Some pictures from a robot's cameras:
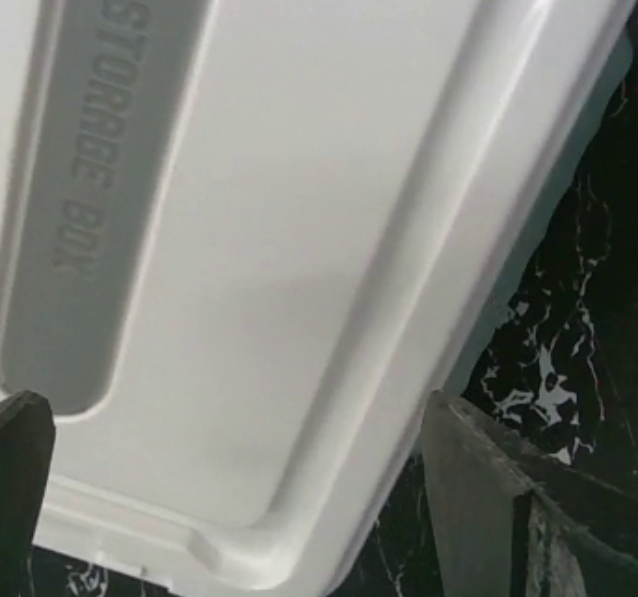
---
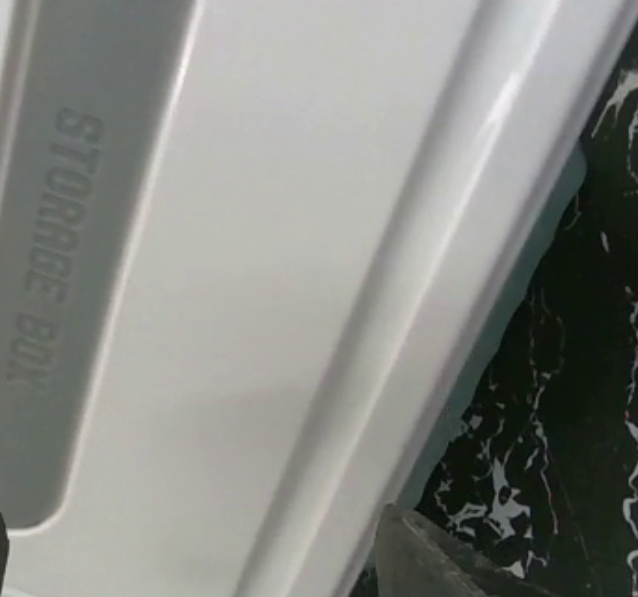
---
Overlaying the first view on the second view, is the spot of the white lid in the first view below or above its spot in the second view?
above
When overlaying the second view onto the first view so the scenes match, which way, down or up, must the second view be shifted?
up
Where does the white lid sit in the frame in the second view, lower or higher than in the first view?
lower
